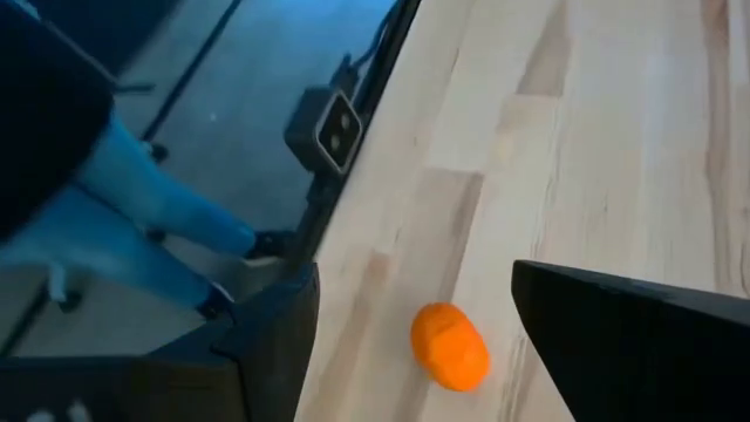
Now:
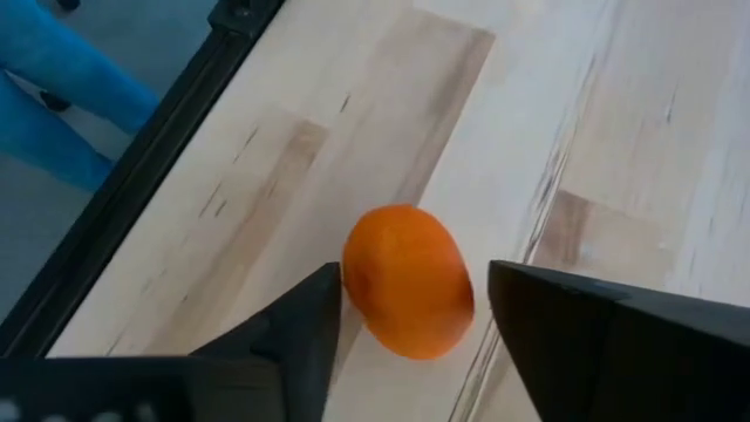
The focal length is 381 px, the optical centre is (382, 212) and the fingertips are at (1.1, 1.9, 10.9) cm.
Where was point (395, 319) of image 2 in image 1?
[443, 368]
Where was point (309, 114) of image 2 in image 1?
[376, 247]
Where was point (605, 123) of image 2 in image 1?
[564, 220]
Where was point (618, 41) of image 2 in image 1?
[563, 165]
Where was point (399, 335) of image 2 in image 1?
[446, 378]
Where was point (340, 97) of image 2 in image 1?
[393, 233]
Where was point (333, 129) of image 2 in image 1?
[392, 254]
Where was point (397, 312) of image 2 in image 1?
[447, 363]
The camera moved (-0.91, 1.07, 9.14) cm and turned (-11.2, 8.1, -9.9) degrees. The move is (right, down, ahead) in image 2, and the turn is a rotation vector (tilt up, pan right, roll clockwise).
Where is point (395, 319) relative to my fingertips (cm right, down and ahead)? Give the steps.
In image 1: (443, 368)
Lens distortion: small
Without the rotation = (443, 368) rotated by (11.2, -8.1, 9.9) degrees = (367, 289)
Shift in y = 289 - 319 = -30 px
Pixels from centre = 289 - 212 = 77 px
Depth = (focal length * move down - pixels from centre * move ahead) / shift = (381 * 1.07 - 77 * 9.14) / (-30) = (407.67 - 703.78) / (-30) = -296.11 / (-30) = 9.9 cm
Right of the camera = (x - centre x) * depth / focal length = (395 - 382) * 9.9 / 381 = 0.3 cm
Down from the camera = (y - centre y) * depth / focal length = (319 - 212) * 9.9 / 381 = 2.8 cm
Offset = (right, down, depth) - fingertips = (0.3, 2.8, 9.9) - (1.1, 1.9, 10.9) = (-0.8, 0.9, -1.0) cm
Between the fingers? yes
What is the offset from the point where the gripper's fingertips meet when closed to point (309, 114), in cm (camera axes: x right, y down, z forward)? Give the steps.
In image 1: (376, 247)
Lens distortion: small
Without the rotation = (376, 247) rotated by (11.2, -8.1, 9.9) degrees = (322, 166)
Shift in y = 166 - 114 = 52 px
Pixels from centre = 166 - 212 = -46 px
Depth = (focal length * move down - pixels from centre * move ahead) / shift = (381 * 1.07 - (-46) * 9.14) / 52 = (407.67 - (-420.44)) / 52 = 828.11 / 52 = 15.9 cm
Right of the camera = (x - centre x) * depth / focal length = (309 - 382) * 15.9 / 381 = -3.0 cm
Down from the camera = (y - centre y) * depth / focal length = (114 - 212) * 15.9 / 381 = -4.1 cm
Offset = (right, down, depth) - fingertips = (-3.0, -4.1, 15.9) - (1.1, 1.9, 10.9) = (-4.1, -6.0, 5.0) cm
Between the fingers? no
